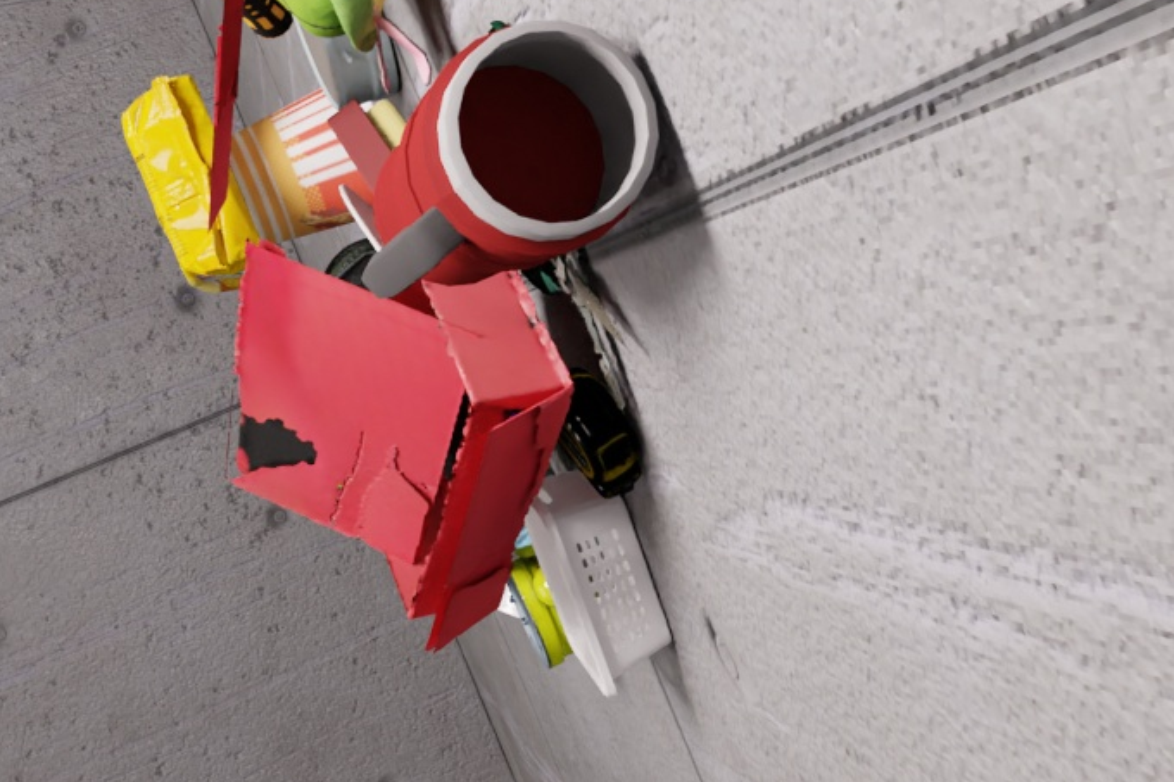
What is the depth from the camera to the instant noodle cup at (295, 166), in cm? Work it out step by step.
Edge pixels: (224, 211), (352, 160)
True size across the view ≈ 11.3 cm
Size in pixels = √((352 − 224)² + (211 − 160)²) = 138 px
Focal length ≈ 1580 px
Distance from the camera = focal length × true size ÷ size in pixels = 1580 × 11.3 ÷ 138 = 129.4 cm
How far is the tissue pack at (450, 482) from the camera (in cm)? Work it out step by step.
Edge pixels: (311, 517), (565, 375)
True size across the view ≈ 20.8 cm
Size in pixels = √((565 − 311)² + (517 − 375)²) = 291 px
Distance from the camera = focal length × true size ÷ size in pixels = 1580 × 20.8 ÷ 291 = 112.9 cm
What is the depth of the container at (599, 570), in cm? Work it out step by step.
Edge pixels: (546, 476), (622, 676)
True size across the view ≈ 12.8 cm
Size in pixels = √((622 − 546)² + (676 − 476)²) = 214 px
Distance from the camera = focal length × true size ÷ size in pixels = 1580 × 12.8 ÷ 214 = 94.5 cm
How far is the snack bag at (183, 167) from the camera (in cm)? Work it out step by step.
Edge pixels: (152, 82), (235, 288)
True size across the view ≈ 18.1 cm
Size in pixels = √((235 − 152)² + (288 − 82)²) = 222 px
Distance from the camera = focal length × true size ÷ size in pixels = 1580 × 18.1 ÷ 222 = 128.8 cm
